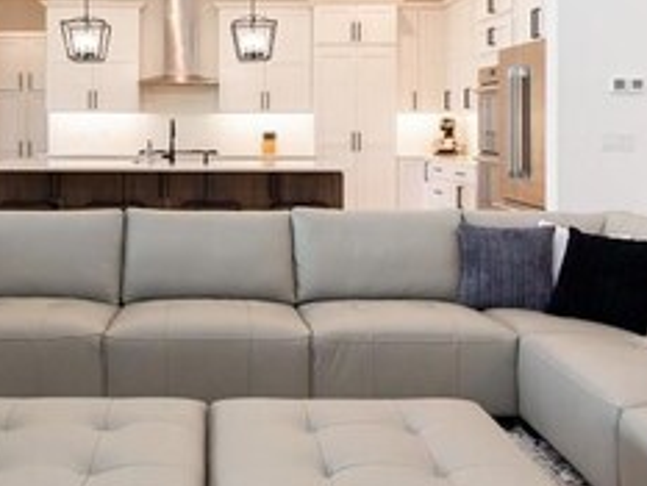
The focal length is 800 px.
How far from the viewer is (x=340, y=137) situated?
27.6ft

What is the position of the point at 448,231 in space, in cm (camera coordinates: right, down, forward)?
(55, -7, 387)

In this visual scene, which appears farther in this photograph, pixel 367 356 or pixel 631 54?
pixel 631 54

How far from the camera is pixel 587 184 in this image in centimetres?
506

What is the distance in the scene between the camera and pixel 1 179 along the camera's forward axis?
6.33m

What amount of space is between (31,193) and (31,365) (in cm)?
353

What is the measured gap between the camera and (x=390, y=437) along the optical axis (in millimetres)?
2227

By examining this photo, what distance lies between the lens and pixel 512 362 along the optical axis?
3.41 m

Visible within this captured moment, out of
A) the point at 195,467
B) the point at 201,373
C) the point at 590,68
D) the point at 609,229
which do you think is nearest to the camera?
the point at 195,467

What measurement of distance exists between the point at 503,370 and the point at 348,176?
5.21 metres

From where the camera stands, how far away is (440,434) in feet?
7.44

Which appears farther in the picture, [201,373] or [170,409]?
[201,373]

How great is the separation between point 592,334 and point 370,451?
5.14ft

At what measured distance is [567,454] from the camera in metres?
3.03

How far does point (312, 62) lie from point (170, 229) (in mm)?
4972

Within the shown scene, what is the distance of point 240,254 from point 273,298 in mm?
250

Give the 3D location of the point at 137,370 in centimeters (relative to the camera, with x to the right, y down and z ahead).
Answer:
(-75, 49, 320)

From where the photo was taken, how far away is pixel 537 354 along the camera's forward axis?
3248mm

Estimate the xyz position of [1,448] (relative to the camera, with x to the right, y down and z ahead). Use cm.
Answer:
(-82, 52, 202)

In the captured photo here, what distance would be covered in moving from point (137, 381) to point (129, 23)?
229 inches

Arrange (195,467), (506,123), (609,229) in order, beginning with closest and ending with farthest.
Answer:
(195,467) < (609,229) < (506,123)

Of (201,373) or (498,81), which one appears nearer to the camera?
(201,373)

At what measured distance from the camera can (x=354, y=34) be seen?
8.27 m
